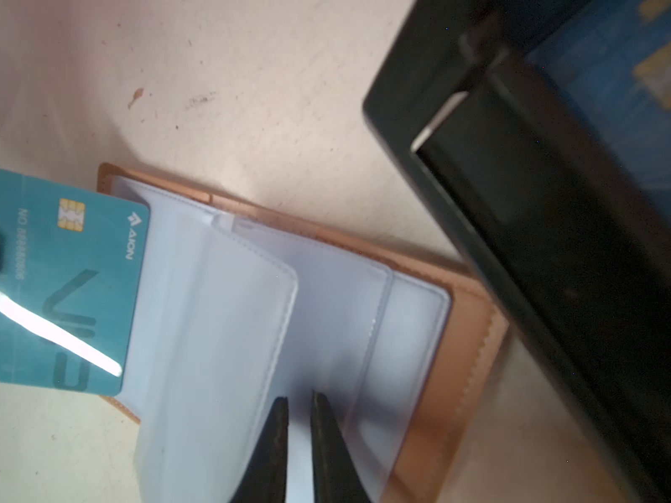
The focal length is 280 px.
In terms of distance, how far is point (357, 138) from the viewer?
94mm

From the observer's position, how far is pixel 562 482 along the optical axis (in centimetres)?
8.8

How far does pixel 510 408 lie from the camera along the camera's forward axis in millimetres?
90

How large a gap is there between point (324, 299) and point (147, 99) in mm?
109

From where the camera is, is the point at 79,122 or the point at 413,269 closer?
the point at 413,269

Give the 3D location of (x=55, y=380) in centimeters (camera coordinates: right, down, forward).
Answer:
(-12.2, 5.3, 10.9)

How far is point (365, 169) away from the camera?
9.4cm

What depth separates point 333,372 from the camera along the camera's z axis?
0.303 feet

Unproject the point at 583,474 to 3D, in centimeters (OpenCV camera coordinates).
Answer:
(6.8, 5.8, 8.7)

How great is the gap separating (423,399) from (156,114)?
142mm

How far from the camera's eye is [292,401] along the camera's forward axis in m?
0.10

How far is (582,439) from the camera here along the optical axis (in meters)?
0.09

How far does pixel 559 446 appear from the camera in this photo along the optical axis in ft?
0.29

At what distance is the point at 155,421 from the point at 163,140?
11.4 cm

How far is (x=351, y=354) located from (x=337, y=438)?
0.02m

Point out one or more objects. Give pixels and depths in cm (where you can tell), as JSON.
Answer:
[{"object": "clear sleeve pages", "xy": [219, 331]}, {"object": "blue VIP card", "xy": [57, 287], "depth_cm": 10.0}, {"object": "open card holder", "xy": [476, 348], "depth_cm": 8.9}]

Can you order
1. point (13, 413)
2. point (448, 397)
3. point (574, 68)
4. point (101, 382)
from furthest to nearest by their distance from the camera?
point (13, 413) → point (101, 382) → point (448, 397) → point (574, 68)

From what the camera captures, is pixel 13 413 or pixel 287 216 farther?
pixel 13 413
